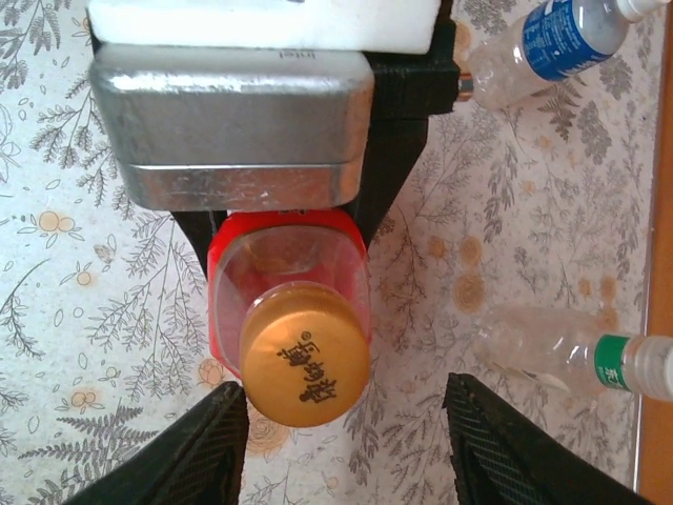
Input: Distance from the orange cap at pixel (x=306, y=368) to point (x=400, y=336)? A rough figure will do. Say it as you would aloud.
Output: eleven inches
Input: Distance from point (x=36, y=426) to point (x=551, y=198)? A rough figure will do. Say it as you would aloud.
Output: nineteen inches
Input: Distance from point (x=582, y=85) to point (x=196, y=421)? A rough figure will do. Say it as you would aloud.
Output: twenty-two inches
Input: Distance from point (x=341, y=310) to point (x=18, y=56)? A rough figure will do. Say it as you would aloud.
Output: twelve inches
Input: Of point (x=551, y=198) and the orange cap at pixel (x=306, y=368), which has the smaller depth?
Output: the orange cap at pixel (x=306, y=368)
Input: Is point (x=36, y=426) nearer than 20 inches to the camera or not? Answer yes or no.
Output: yes
